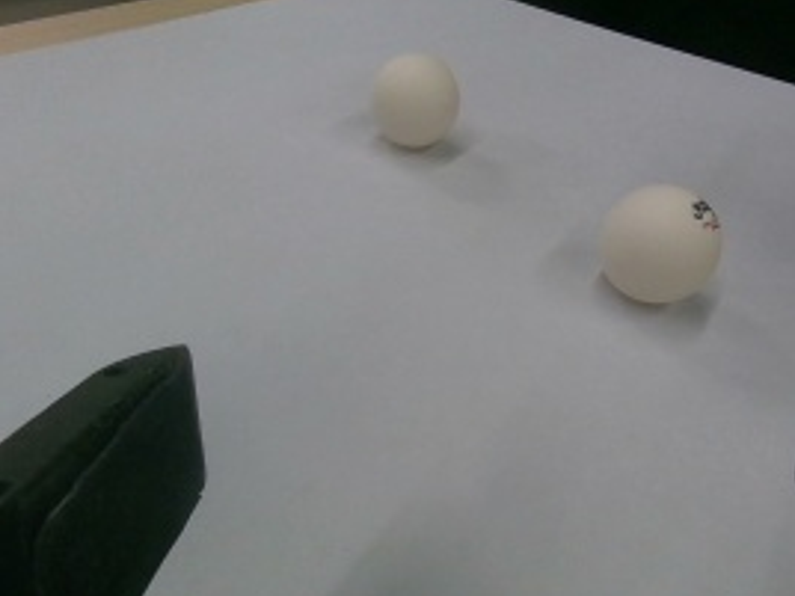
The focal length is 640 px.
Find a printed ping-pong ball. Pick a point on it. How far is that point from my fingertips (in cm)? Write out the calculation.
Where the fingertips would meet: pixel (492, 366), depth ≈ 11.2 cm
Printed ping-pong ball: pixel (662, 226), depth ≈ 20.0 cm
Ahead = object depth − fingertip depth = 20.0 − 11.2 = 8.8 cm
Right of the fingertips ≈ 6.2 cm
Down from the fingertips ≈ -3.8 cm
Distance = √(ahead² + right² + down²) = √(8.8² + 6.2² + (-3.8)²) = 11.4 cm
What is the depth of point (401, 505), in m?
0.156
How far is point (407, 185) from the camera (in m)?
0.268
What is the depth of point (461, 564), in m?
0.146
